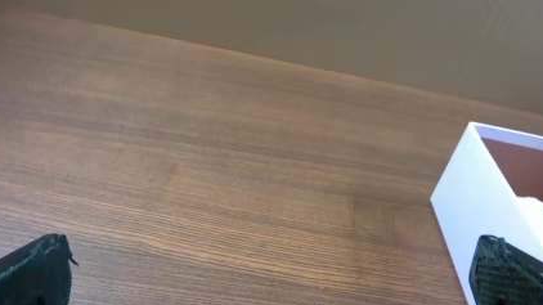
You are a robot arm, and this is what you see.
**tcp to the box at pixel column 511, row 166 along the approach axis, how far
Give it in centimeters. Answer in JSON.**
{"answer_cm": 24.3}

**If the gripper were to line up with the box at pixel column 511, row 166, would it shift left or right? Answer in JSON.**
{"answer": "right"}

